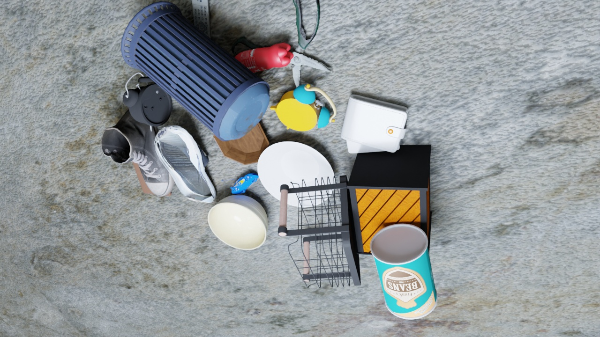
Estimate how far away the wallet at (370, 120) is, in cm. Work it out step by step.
Opposite edges: (343, 123), (406, 123)
True size ≈ 12.1 cm
Size in pixels = 406 - 343 = 63 px
Focal length ≈ 430 px
Depth = focal length * true size / size in pixels = 430 * 12.1 / 63 = 82.6 cm
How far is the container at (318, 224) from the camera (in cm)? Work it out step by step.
Opposite edges: (342, 175), (342, 286)
True size ≈ 23.1 cm
Size in pixels = 286 - 175 = 111 px
Depth = focal length * true size / size in pixels = 430 * 23.1 / 111 = 89.5 cm
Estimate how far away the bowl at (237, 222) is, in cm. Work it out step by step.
Opposite edges: (207, 222), (267, 222)
True size ≈ 14.7 cm
Size in pixels = 267 - 207 = 60 px
Depth = focal length * true size / size in pixels = 430 * 14.7 / 60 = 105.3 cm
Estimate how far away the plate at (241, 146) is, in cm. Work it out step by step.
Opposite edges: (222, 152), (267, 139)
True size ≈ 10.4 cm
Size in pixels = sqrt((267 - 222)^2 + (152 - 139)^2) = 47 px
Depth = focal length * true size / size in pixels = 430 * 10.4 / 47 = 95.1 cm
